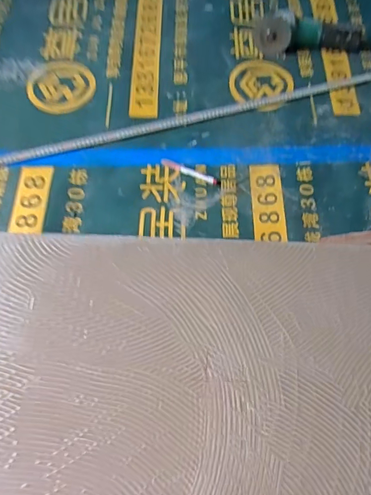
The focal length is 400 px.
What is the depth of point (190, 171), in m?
0.880
